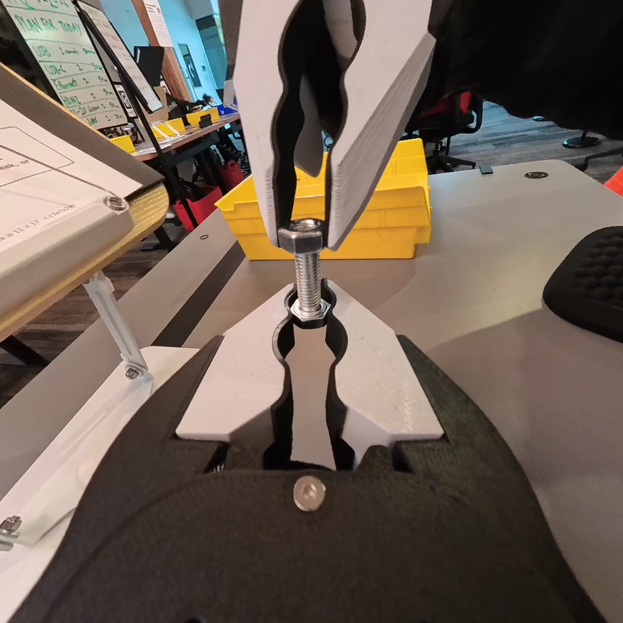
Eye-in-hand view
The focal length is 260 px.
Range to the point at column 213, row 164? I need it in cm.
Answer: 300.3 cm
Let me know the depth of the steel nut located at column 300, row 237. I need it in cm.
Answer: 8.7 cm
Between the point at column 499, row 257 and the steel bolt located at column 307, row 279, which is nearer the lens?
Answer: The steel bolt located at column 307, row 279
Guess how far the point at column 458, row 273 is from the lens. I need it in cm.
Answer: 32.6 cm
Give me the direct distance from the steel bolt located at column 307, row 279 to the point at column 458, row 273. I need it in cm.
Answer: 29.4 cm
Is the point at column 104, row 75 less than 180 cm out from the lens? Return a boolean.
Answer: True
